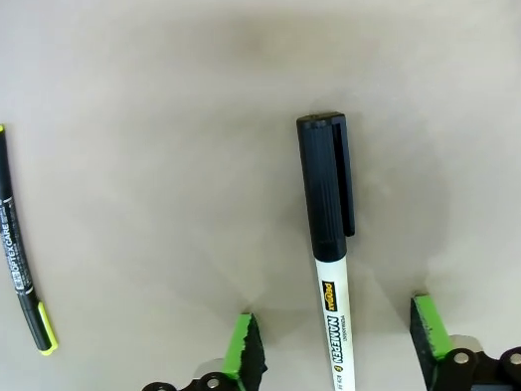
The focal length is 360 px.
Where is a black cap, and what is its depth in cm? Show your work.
Pixel: (321, 132)
Endpoints: (306, 190), (351, 185)
Apparent span = √((351 − 306)² + (190 − 185)²) = 45 px
True span ≈ 1.5 cm
Depth = focal length × true span / apparent span = 360 × 1.5 / 45 = 12.0 cm
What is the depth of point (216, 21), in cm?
10.6
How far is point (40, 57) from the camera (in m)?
0.109
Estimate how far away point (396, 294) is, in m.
0.145
